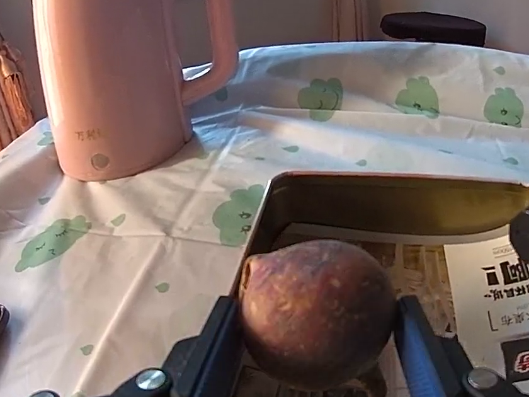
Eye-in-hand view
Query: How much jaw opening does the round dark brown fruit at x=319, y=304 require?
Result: 4.4 cm
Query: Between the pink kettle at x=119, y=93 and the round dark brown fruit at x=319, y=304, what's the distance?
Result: 26.7 cm
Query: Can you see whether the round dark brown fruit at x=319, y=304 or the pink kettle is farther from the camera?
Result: the pink kettle
